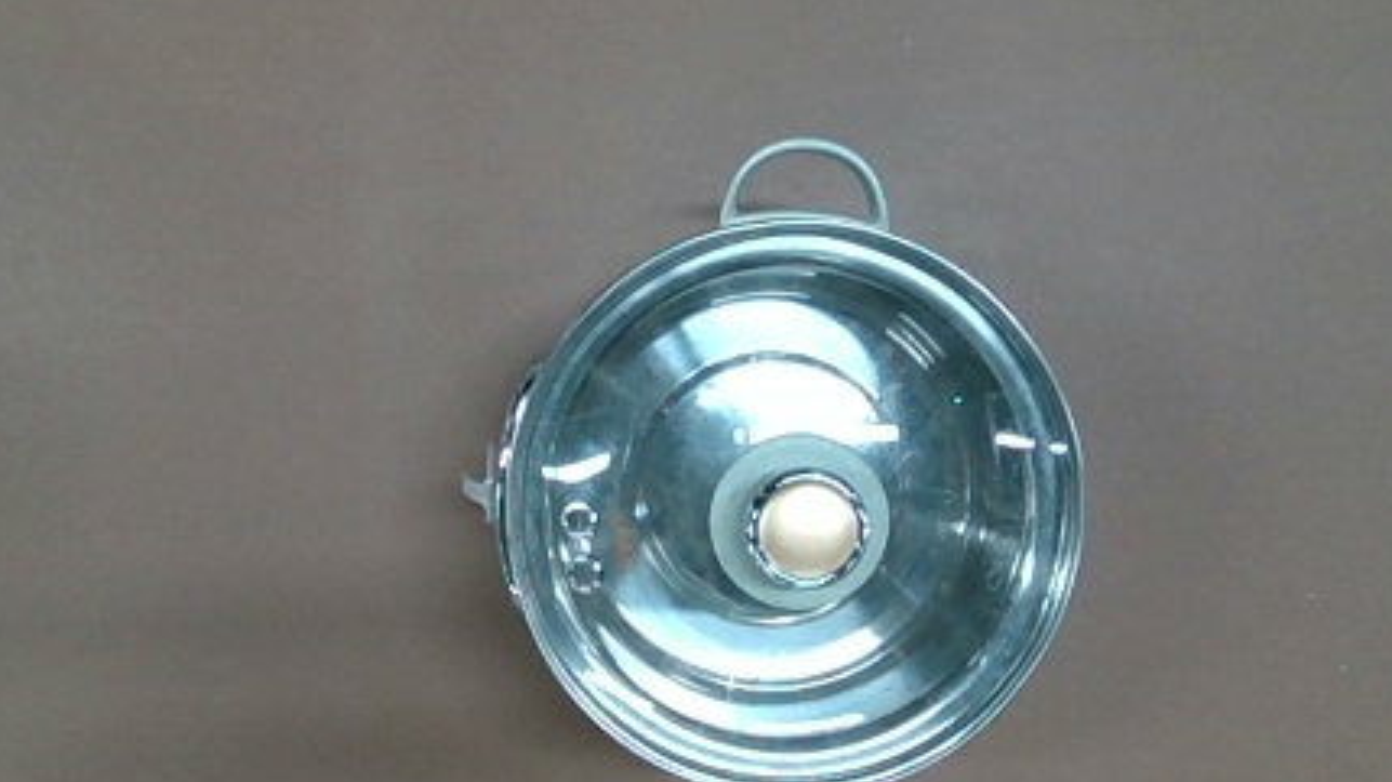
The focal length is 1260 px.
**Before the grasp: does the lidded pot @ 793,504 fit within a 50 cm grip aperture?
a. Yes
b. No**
a

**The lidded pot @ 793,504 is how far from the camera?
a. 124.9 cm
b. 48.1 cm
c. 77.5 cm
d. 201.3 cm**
b

